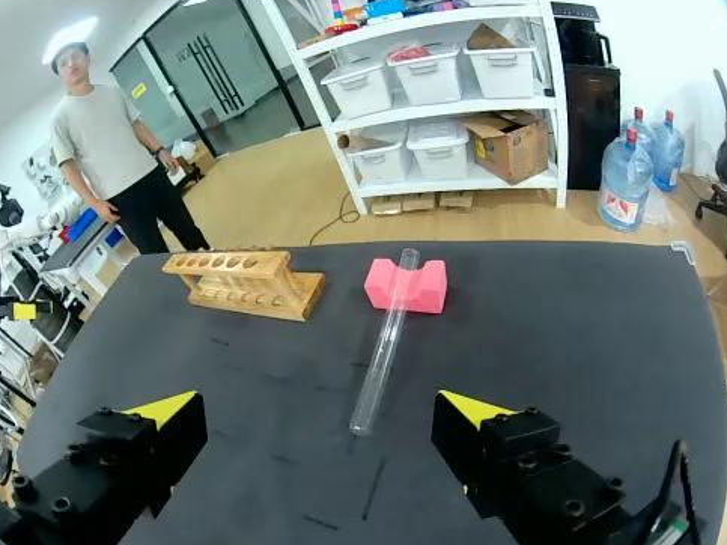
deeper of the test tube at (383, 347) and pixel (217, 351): pixel (217, 351)
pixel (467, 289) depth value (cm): 34.3
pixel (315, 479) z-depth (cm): 24.1
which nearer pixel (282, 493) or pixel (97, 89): pixel (282, 493)
